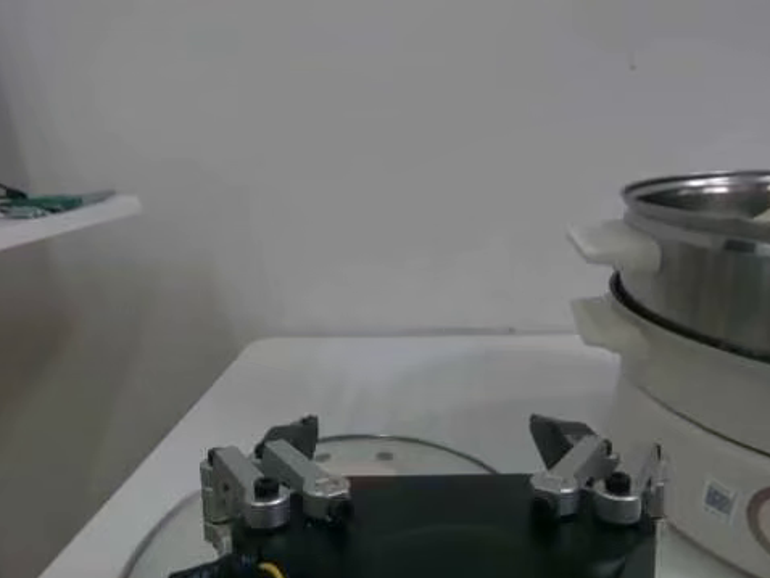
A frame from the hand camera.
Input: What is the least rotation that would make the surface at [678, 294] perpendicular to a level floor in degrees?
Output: 2
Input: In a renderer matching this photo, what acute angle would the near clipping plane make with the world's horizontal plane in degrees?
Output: 72
